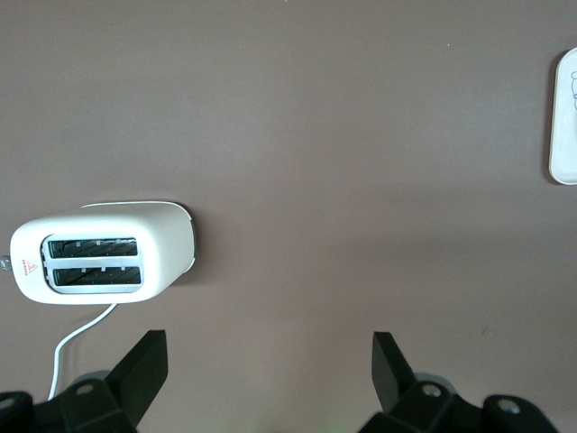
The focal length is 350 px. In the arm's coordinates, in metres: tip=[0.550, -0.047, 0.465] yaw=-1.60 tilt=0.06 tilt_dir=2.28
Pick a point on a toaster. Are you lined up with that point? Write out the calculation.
Toaster: at (104, 253)
Where the gripper would land: (297, 221)
Offset right in the image ≈ -0.286 m
Offset up in the image ≈ -0.027 m
Image right, in the arm's axes = (cos(yaw), sin(yaw)) = (cos(-1.60), sin(-1.60)) = (-0.029, -1.000)
Image up, in the arm's axes = (-sin(yaw), cos(yaw)) = (1.000, -0.029)
Move = offset right * image right + offset up * image up = -0.286 * (-0.029, -1.000) + (-0.027) * (1.000, -0.029) = (-0.019, 0.287) m
New position = tip + move = (0.550, -0.047) + (-0.019, 0.287) = (0.531, 0.240) m
Distance to move = sqrt((-0.019)^2 + 0.287^2) = 0.288 m
Lined up (within 0.02 m)? 0.288 >= 0.02, so no
